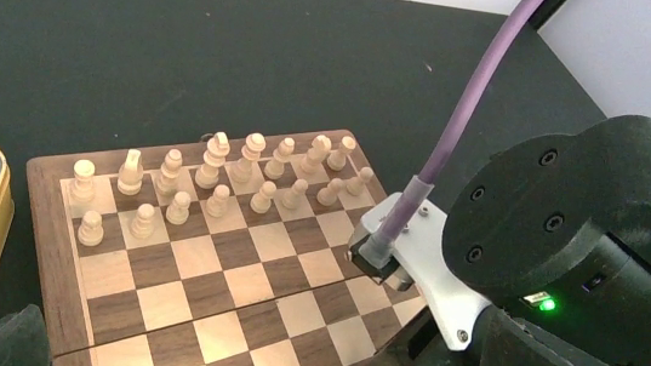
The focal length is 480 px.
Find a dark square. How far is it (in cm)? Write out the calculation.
Pixel: (115, 314)
Edge pixels: (91, 322), (140, 311)
Span in the image = sqrt((140 - 91)**2 + (322 - 311)**2) = 50 px
Real span ~ 2.9 cm
Depth = focal length * real span / span in the image = 480 * 2.9 / 50 = 27.8 cm
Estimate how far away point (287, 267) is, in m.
0.354
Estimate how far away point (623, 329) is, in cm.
13.5
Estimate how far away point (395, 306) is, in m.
0.365
